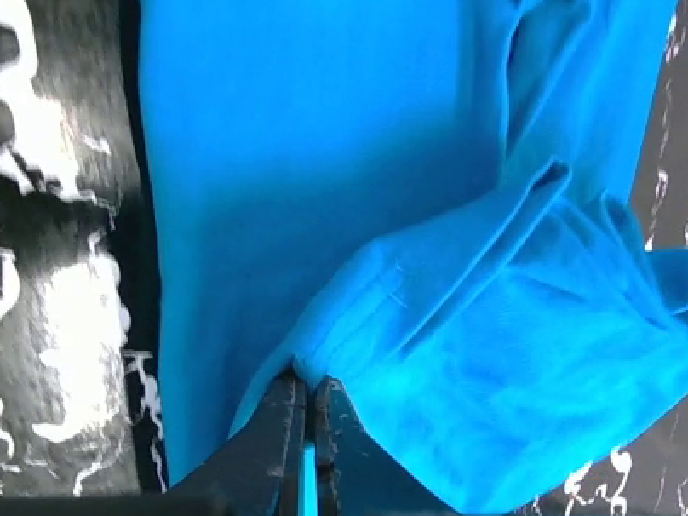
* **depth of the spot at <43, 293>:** 17.6 centimeters
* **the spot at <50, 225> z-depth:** 17.1 centimeters
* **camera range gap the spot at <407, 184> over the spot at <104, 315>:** 3.1 centimeters
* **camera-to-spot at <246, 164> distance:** 18.8 centimeters
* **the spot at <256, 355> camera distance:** 19.7 centimeters
